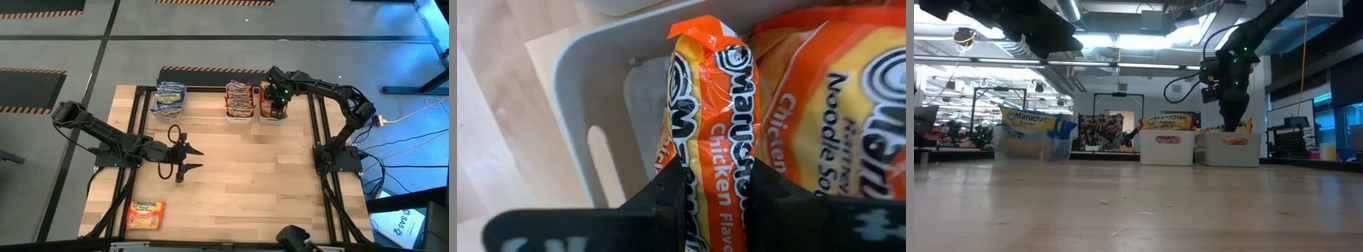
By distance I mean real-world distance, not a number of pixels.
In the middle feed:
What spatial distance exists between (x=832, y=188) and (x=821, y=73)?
0.048 m

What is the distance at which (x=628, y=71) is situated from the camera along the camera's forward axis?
17.1cm

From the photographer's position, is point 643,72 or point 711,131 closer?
point 711,131

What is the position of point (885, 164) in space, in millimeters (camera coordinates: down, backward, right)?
(13, -76, 69)

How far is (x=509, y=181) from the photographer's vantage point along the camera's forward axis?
0.623 feet

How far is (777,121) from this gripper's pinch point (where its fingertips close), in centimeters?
4.4

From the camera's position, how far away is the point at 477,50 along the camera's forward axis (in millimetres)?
170

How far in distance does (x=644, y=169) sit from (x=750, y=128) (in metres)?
0.127

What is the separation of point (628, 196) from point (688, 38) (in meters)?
0.151

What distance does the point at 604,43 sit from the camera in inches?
4.43

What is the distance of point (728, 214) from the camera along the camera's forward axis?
78mm

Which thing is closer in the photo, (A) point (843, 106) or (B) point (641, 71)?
(A) point (843, 106)

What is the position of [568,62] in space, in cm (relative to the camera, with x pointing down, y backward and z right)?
(-2.8, -9.9, -5.0)

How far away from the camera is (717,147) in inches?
3.06

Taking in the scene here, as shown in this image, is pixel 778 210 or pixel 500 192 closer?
pixel 778 210

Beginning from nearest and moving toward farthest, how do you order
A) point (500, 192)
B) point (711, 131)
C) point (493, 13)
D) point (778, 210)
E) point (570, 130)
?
point (778, 210), point (711, 131), point (570, 130), point (493, 13), point (500, 192)

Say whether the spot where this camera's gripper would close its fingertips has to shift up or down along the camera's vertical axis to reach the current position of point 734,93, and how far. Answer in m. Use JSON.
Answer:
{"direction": "up", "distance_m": 0.030}

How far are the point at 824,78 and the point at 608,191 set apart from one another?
17.2 cm

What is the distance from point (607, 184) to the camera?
0.190 metres

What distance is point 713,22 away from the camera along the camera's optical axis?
0.082 m

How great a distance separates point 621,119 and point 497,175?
0.116 meters

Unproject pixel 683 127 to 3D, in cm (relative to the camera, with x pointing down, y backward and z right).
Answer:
(0.1, -8.0, 0.1)

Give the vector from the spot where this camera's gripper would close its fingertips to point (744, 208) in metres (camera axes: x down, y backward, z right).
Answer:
(0.010, 0.031, 0.011)

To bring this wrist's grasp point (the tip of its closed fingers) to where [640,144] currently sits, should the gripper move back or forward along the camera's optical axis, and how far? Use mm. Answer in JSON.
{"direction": "forward", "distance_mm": 75}

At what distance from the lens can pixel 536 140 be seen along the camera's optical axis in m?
0.183

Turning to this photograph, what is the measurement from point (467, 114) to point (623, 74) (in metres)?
0.131

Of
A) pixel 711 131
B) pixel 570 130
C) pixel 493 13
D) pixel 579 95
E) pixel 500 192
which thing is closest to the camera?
pixel 711 131
